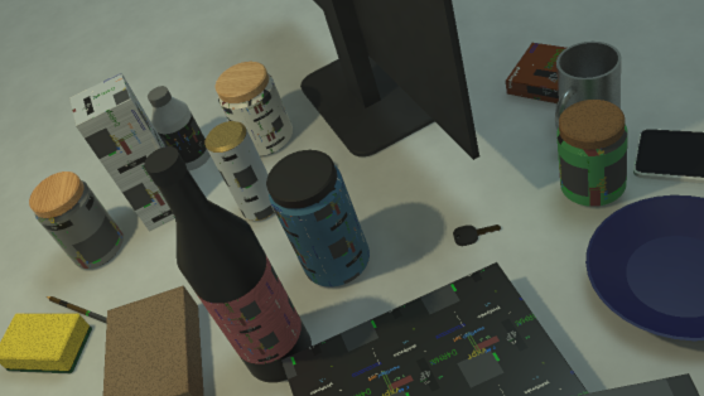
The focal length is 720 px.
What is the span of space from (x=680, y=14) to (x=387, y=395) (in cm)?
67.1

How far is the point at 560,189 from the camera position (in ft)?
2.776

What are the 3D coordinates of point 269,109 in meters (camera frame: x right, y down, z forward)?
(-0.112, -0.119, 0.966)

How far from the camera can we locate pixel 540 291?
2.501ft

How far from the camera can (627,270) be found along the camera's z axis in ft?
2.460

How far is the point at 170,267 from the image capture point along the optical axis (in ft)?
3.008

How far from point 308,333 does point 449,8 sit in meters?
0.370

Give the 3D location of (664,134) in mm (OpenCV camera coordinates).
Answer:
(357, -73, 853)

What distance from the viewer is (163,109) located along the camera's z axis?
0.971 meters

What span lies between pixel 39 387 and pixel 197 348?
0.676ft

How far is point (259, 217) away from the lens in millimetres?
925

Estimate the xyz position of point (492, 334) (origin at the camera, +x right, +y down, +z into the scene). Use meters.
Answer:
(0.133, 0.130, 0.699)

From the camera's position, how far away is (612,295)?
0.720m

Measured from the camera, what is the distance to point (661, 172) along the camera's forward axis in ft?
2.682

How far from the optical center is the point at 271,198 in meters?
0.752
